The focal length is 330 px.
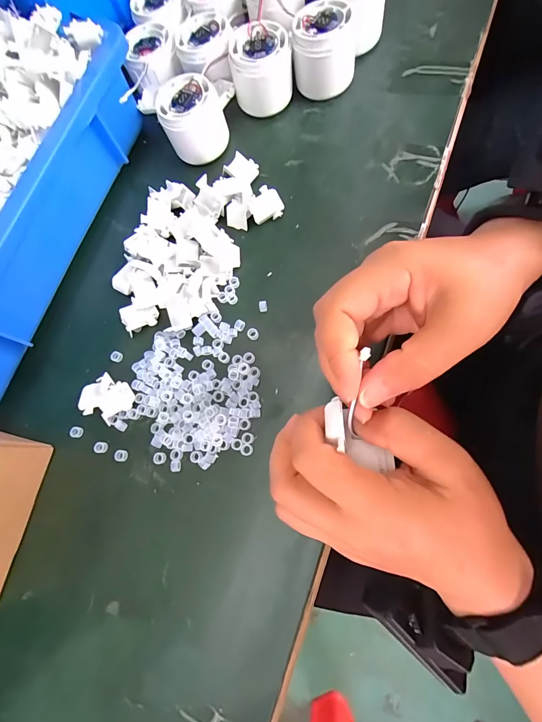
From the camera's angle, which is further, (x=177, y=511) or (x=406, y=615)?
(x=177, y=511)

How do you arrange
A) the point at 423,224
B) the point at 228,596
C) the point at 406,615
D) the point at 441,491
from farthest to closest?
the point at 423,224 → the point at 228,596 → the point at 406,615 → the point at 441,491

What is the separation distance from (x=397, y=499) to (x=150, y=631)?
0.205 metres

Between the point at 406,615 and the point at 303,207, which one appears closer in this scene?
the point at 406,615

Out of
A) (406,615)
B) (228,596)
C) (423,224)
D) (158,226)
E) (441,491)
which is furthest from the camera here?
(158,226)

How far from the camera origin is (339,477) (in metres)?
0.163

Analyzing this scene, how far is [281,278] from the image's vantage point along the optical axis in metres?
0.296

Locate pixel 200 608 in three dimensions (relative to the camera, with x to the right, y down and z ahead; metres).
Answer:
(-0.050, 0.175, 0.236)

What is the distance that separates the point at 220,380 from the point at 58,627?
0.218 metres

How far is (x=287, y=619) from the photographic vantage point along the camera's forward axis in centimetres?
22.3

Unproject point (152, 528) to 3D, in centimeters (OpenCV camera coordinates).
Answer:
(-9.1, 12.8, 25.7)

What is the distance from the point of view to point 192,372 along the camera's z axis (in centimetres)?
28.1

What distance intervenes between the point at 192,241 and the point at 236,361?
0.120 meters

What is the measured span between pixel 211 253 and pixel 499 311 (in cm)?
22.6

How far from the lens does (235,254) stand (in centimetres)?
29.8

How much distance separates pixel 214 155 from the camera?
33.7cm

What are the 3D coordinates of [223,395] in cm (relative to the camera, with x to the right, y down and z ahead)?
(-3.9, 2.8, 27.3)

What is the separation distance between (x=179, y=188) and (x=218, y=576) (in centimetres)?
33.2

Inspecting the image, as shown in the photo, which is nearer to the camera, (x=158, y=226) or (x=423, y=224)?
(x=423, y=224)

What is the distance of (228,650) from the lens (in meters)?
0.225

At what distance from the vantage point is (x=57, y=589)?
258mm

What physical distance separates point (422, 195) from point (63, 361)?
363 millimetres

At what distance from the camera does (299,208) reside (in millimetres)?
310
